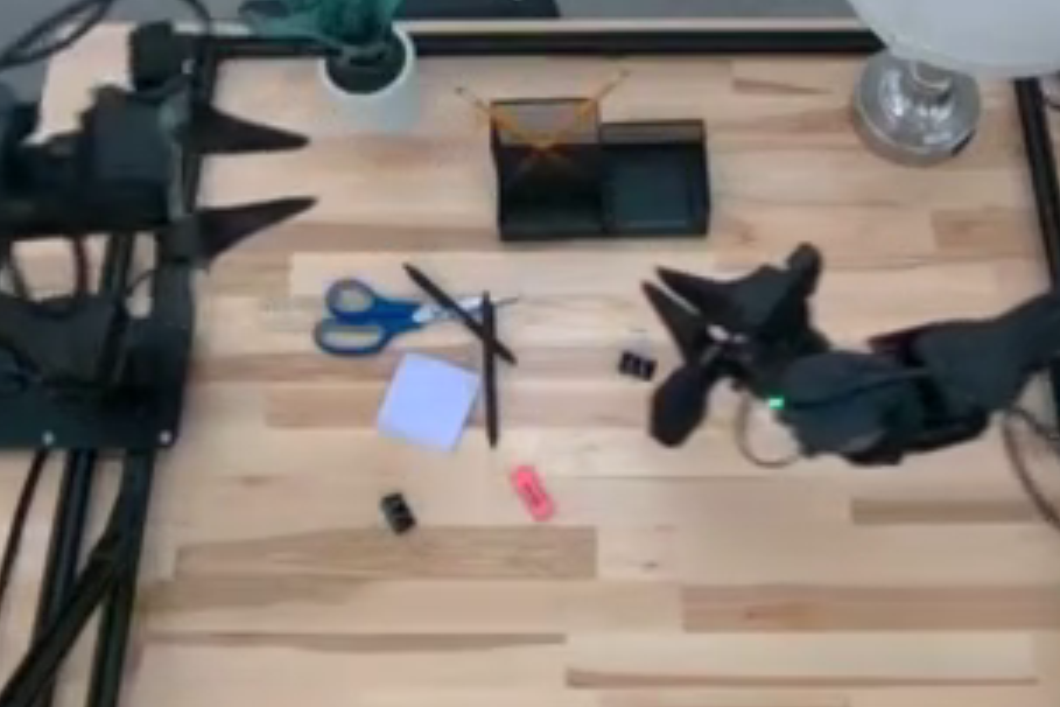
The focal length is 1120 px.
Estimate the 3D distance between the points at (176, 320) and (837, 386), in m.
0.393
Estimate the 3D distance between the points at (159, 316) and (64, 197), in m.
0.086
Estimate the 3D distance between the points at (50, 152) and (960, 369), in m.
0.577
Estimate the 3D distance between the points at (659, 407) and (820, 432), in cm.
12.2
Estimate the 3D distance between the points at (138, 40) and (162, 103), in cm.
4.0
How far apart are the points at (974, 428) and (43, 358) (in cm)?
69.9
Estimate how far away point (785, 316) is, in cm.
75.9
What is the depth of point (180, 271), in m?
0.624
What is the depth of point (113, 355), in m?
0.917
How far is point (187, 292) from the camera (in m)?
0.622
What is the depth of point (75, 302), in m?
0.900
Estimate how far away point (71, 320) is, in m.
0.895
